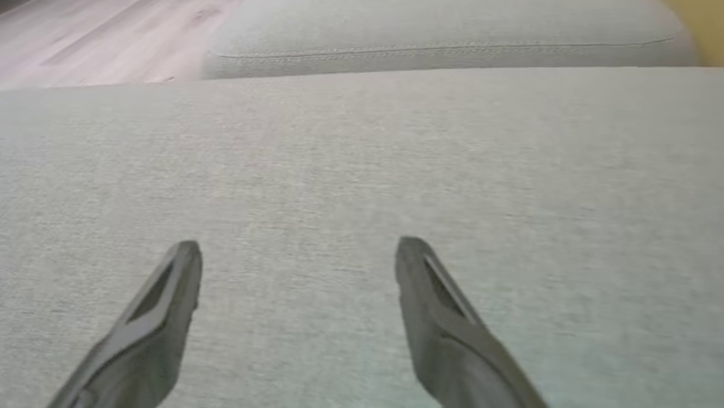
Operator: What's the difference between how far point 156,58 is and how far point 160,170 is from the camera? A rough figure will do.
Robot: Around 128 centimeters
Operator: Find the depth of point 175,207. A rough figure will do.
Robot: Around 22 centimeters
Operator: What is the depth value of point 644,256? A rough figure will do.
Robot: Around 20 centimeters
Operator: How far back from the lens is point 420,76? A rough figure will do.
Robot: Around 36 centimeters
Operator: farther from camera: point 425,16 than point 233,162? Write 1 for yes and 0 for no.
Robot: 1
